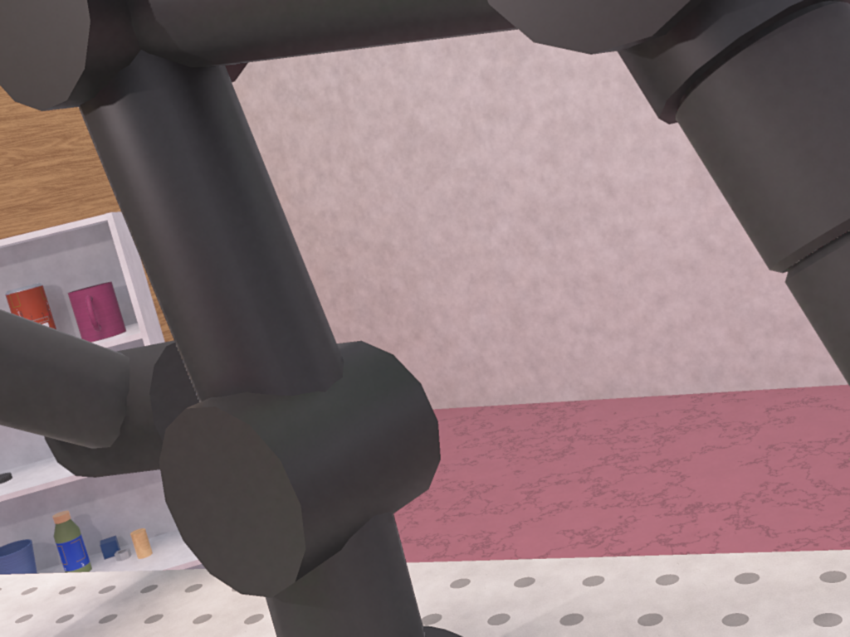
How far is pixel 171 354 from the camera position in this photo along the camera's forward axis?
0.812m

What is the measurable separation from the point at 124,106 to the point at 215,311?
108mm

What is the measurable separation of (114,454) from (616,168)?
2.828 meters

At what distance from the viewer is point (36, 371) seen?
718mm

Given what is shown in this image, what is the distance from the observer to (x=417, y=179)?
388.1 cm

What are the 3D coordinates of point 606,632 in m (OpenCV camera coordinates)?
(0.111, 0.192, 0.595)

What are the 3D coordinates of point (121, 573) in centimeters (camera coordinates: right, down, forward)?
(-28.4, 23.9, 91.1)

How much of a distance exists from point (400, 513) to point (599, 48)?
108.78 inches

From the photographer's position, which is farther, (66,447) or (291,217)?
(291,217)

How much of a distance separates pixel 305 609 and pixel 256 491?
75 millimetres

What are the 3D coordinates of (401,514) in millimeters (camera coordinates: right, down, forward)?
(-72, 601, 2983)

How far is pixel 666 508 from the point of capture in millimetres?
2549

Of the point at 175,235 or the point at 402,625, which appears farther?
the point at 402,625

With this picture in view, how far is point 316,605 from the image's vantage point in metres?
0.487

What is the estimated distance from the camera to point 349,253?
4174mm

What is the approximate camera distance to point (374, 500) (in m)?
0.486

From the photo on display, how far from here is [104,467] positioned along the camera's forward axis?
82.9 cm

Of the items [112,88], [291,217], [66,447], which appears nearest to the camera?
[112,88]

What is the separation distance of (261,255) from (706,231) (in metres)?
3.000

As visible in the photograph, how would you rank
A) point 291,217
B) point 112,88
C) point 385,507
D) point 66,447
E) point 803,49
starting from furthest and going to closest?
point 291,217
point 66,447
point 385,507
point 112,88
point 803,49

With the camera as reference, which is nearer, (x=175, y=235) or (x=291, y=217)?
(x=175, y=235)

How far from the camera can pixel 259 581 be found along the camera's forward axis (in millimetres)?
475
